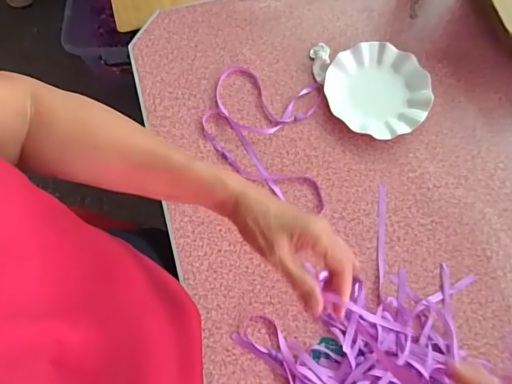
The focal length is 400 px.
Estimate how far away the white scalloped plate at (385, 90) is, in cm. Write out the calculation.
Edges: (323, 90), (432, 90)
Real size ≈ 19.4 cm
Size in pixels = 432 − 323 = 109 px
Depth = focal length × real size / size in pixels = 400 × 19.4 / 109 = 71.2 cm
